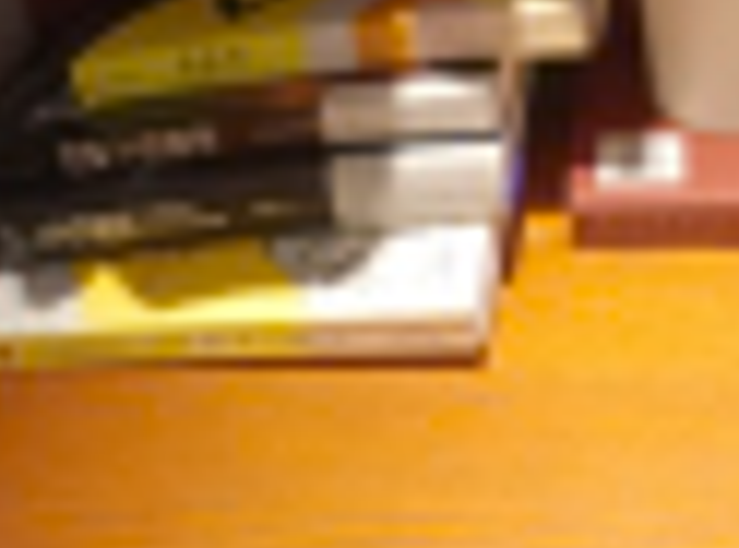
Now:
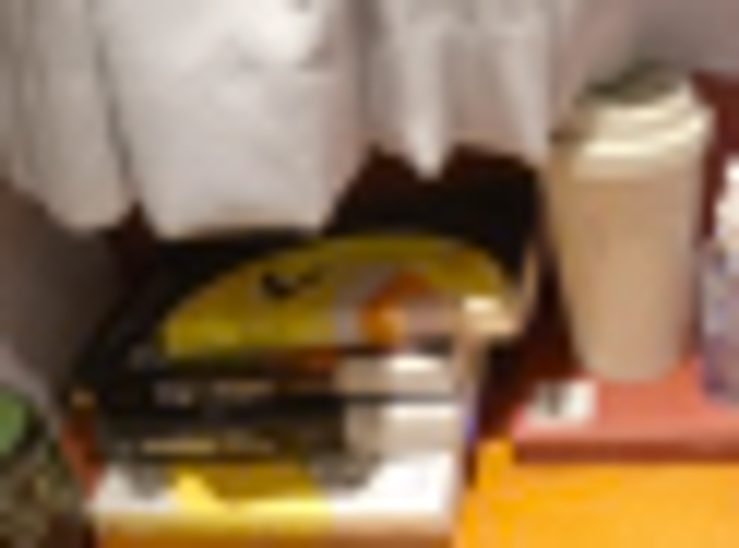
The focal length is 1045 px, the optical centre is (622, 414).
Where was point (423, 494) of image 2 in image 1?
[445, 282]
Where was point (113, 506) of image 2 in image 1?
out of view
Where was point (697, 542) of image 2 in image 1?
out of view
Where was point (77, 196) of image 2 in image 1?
out of view
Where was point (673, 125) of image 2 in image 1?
out of view
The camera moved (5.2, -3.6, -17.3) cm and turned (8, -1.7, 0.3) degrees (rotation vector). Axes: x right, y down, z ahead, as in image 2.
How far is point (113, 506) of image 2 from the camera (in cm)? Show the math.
Match in image 1: out of view, so can't triangulate
Depth: about 54.2 cm
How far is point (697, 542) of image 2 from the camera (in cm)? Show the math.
Match in image 1: out of view, so can't triangulate
Depth: about 52.6 cm
